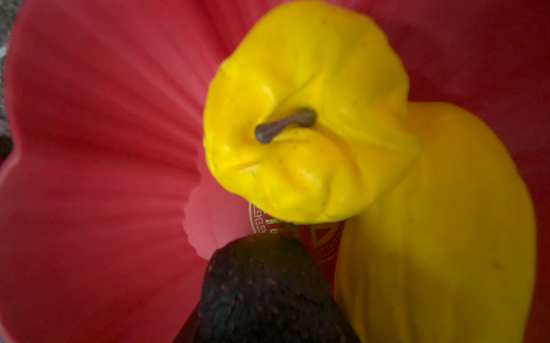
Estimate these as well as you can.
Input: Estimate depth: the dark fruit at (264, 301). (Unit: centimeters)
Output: 5.7
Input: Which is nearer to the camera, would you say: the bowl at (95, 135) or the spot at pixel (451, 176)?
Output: spot at pixel (451, 176)
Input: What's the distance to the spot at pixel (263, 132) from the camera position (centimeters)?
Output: 5.6
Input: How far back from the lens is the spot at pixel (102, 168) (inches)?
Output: 3.8
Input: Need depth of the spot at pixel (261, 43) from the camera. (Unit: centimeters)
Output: 5.8
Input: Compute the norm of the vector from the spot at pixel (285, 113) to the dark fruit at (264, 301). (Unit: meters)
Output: 0.049
